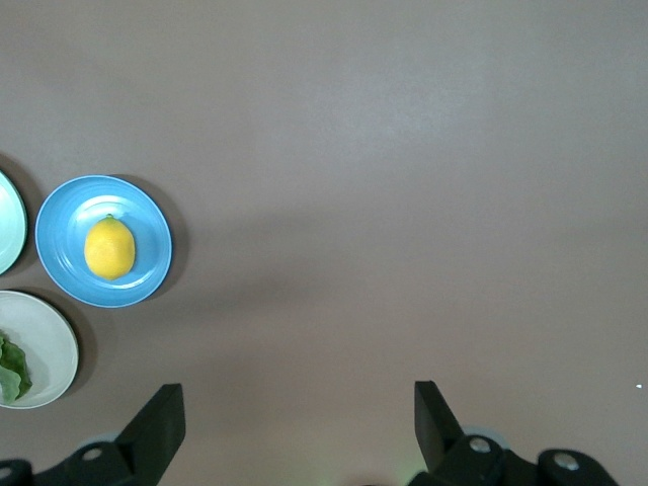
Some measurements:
- Not the pixel distance, the real one: how far is the lemon seen at (110, 249) from the blue plate seen at (62, 232), in cm?
- In the real scene, the lemon seen at (110, 249) and the blue plate seen at (62, 232) are separated by 11 centimeters, point to point.
- So how far away from us is the lemon seen at (110, 249) in this picture, in cm?
- The distance between the lens and the lemon seen at (110, 249) is 53 centimeters.
- Measure how far the spot at pixel (38, 25) and the spot at pixel (419, 260) are from each other. Use cm.
- Taking depth into account, the spot at pixel (38, 25) and the spot at pixel (419, 260) are 62 centimeters apart.
- distance from camera to the spot at pixel (92, 421), in cm?
- The distance between the lens and the spot at pixel (92, 421) is 65 centimeters.
- Estimate the distance between the camera and the blue plate seen at (62, 232). Use cm.
- The blue plate seen at (62, 232) is at a depth of 57 centimeters.
